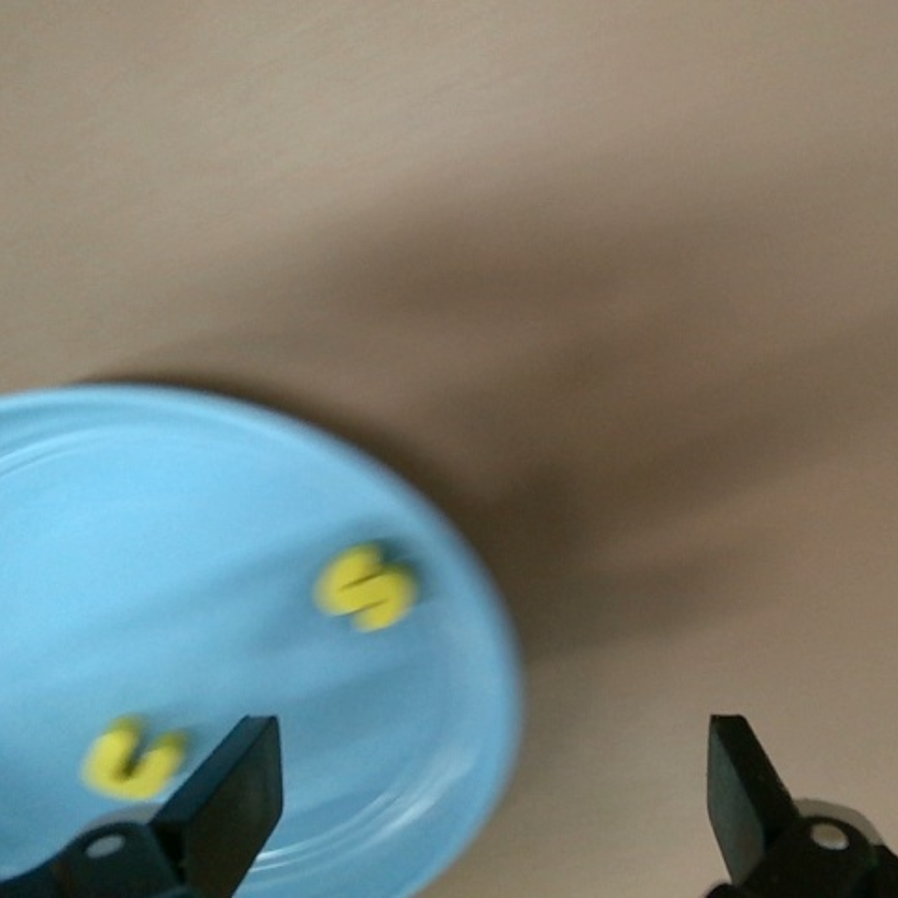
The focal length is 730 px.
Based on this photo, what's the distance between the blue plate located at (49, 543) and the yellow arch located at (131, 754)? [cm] The distance separating the blue plate and the yellow arch is roughly 7.3 cm.
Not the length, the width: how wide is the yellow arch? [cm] The yellow arch has a width of 2.5 cm.
